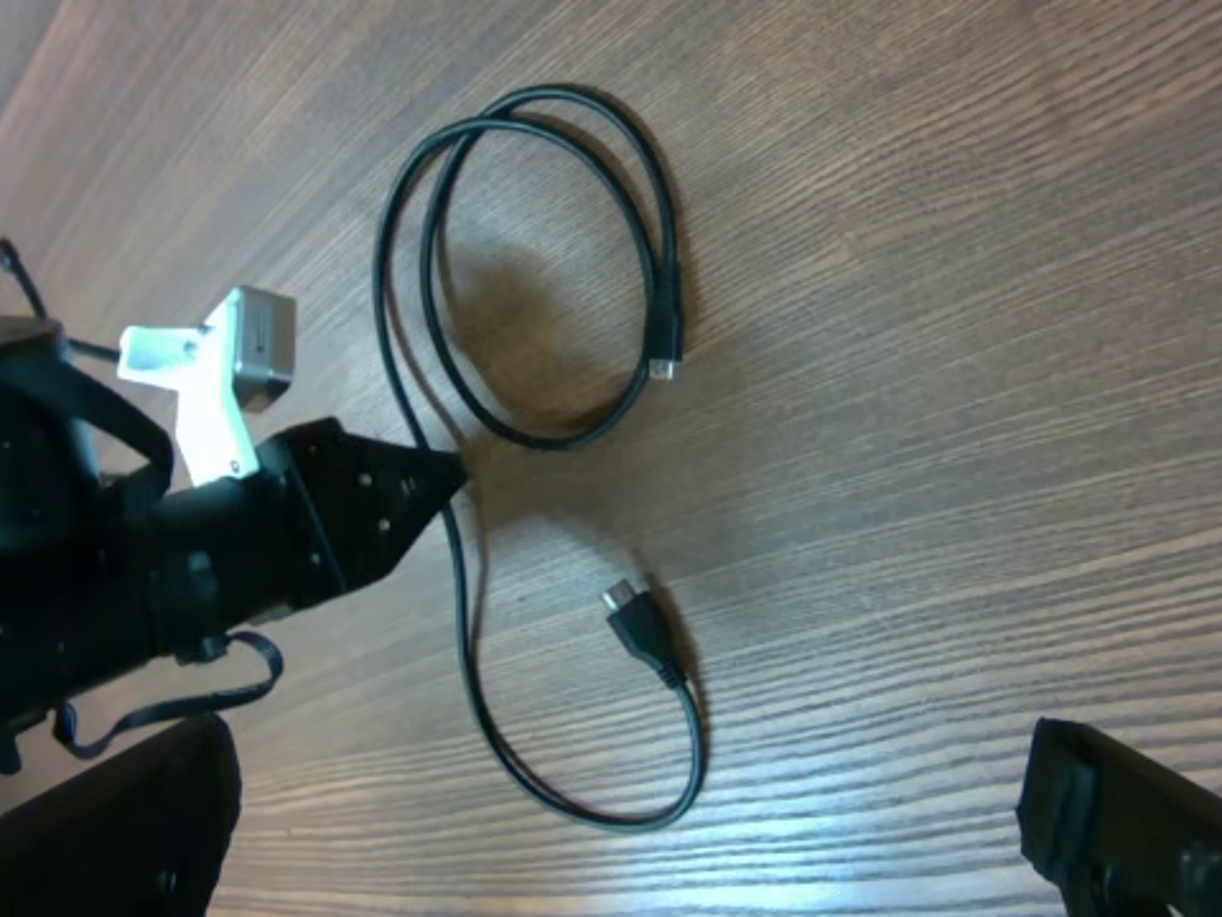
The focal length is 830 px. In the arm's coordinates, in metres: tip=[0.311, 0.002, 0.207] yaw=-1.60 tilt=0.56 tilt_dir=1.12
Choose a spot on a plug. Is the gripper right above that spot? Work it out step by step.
Plug: at (640, 625)
Spot straight below the gripper: (966, 446)
Error right in the image ≈ -0.125 m
Error up in the image ≈ -0.092 m
Image right, in the arm's axes = (cos(yaw), sin(yaw)) = (cos(-1.60), sin(-1.60)) = (-0.029, -1.000)
Image up, in the arm's axes = (-sin(yaw), cos(yaw)) = (1.000, -0.029)
Move = error right × image right + error up × image up = -0.125 × (-0.029, -1.000) + (-0.092) × (1.000, -0.029) = (-0.088, 0.128) m
Goal = tip + move = (0.311, 0.002) + (-0.088, 0.128) = (0.223, 0.130) m
Length of the move = √((-0.088)² + 0.128²) = 0.155 m
Lined up (within 0.02 m)? 0.155 ≥ 0.02, so no
